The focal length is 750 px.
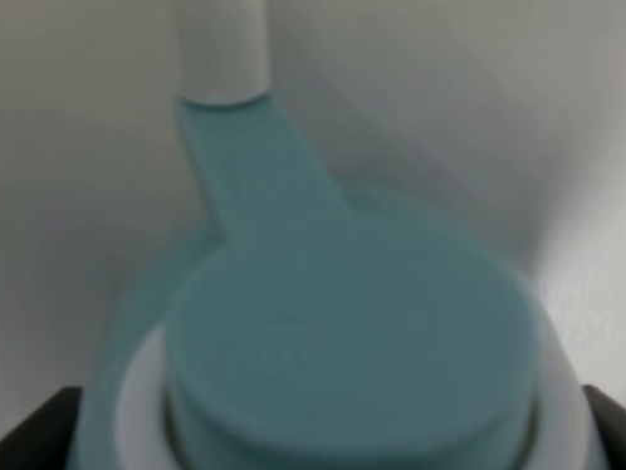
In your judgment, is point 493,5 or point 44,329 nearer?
point 493,5

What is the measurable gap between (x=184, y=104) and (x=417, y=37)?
0.129ft

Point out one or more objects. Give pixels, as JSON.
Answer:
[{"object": "pencil sharpener", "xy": [343, 363]}]

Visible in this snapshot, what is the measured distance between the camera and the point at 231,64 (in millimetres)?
121

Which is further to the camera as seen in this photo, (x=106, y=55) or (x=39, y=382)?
(x=39, y=382)

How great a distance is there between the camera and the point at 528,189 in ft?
0.40

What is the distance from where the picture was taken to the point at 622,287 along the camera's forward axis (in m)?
0.13

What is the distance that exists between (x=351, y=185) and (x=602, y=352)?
5.4 centimetres

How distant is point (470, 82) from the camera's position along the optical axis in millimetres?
116

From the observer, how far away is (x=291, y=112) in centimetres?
12.3

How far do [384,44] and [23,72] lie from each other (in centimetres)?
5.9

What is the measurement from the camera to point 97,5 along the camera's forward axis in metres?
0.12

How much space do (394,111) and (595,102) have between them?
30mm

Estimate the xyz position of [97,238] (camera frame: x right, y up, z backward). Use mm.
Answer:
(-39, -1, -137)

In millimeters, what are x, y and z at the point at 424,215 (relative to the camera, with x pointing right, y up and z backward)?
(19, 3, -127)

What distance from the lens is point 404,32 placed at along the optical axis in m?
0.11

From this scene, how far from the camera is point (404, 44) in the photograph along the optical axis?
11.5cm
